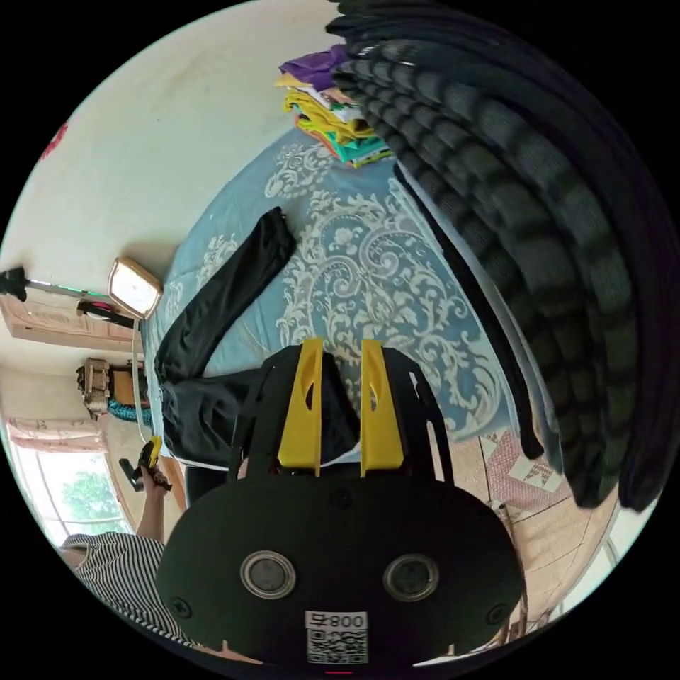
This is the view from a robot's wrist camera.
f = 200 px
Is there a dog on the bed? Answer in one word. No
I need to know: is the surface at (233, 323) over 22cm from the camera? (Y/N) Y
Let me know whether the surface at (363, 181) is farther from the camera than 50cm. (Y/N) N
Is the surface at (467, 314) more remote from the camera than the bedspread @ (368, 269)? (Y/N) N
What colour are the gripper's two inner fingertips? The gripper's inner fingertips are yellow.
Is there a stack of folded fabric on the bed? Yes, a stack of folded fabric is on the bed.
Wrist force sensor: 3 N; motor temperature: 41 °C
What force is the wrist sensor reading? 3 N
